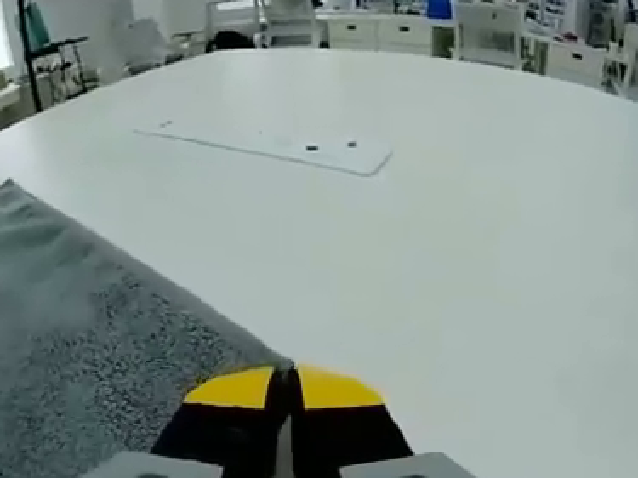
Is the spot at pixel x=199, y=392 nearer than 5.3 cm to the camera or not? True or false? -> false
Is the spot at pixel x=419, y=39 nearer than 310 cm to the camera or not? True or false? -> true
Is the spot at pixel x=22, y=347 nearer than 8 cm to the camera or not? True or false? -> false
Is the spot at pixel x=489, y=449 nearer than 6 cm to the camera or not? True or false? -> false
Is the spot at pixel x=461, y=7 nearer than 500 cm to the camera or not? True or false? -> true
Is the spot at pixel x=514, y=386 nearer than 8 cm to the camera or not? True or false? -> false
